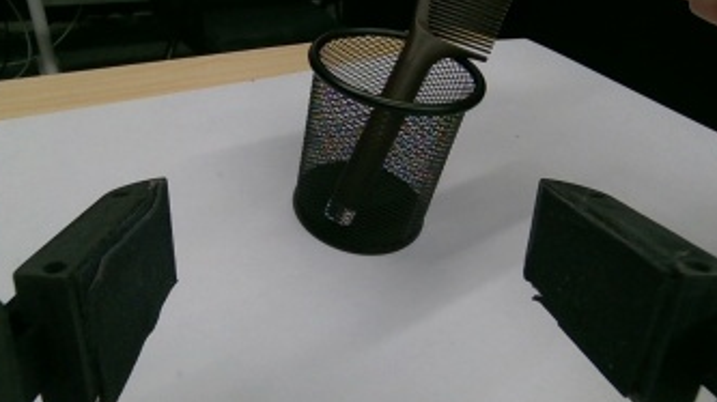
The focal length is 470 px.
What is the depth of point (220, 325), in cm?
22.0
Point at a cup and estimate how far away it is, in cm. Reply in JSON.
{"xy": [386, 162], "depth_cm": 23.0}
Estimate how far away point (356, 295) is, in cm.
24.5
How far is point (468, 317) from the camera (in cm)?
24.6
